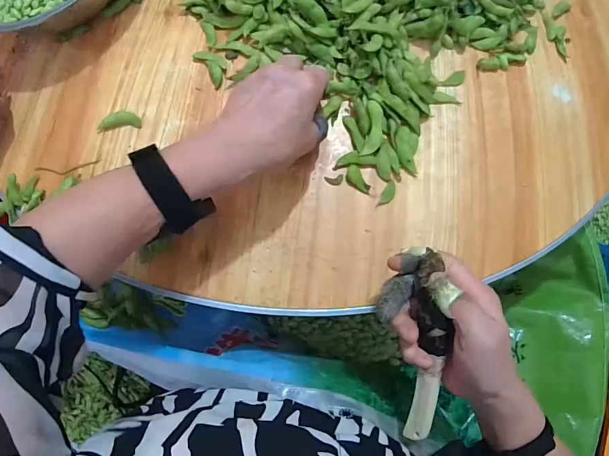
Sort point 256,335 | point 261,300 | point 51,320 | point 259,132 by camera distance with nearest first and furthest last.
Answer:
point 51,320
point 259,132
point 261,300
point 256,335

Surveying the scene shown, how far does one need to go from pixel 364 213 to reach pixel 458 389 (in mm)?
176

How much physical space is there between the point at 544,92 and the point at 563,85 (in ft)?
0.122

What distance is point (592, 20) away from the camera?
44.0cm

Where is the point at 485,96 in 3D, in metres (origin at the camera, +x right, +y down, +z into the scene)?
(0.198, -0.140, 0.411)

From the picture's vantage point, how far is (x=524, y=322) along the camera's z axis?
505 mm

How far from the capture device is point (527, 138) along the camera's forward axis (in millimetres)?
403

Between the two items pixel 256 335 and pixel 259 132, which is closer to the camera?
pixel 259 132

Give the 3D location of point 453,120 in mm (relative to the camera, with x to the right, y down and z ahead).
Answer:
(154, -109, 404)

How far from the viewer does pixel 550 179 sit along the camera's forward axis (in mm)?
394

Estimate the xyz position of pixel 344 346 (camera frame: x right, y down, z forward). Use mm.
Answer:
(52, 150, 518)

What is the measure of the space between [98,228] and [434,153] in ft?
1.010

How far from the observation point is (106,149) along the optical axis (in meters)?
0.385

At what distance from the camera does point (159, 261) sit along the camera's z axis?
0.368 meters

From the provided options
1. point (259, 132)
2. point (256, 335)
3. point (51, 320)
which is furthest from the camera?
point (256, 335)

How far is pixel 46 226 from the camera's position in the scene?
0.248 m

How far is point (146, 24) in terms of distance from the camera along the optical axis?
0.417 metres

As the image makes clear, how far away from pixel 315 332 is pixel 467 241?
0.241 metres

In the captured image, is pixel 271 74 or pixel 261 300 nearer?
pixel 271 74

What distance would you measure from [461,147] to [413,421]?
264 mm

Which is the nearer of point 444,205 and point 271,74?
point 271,74

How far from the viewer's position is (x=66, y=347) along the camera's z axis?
24.4 cm

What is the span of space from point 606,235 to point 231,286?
2.796ft
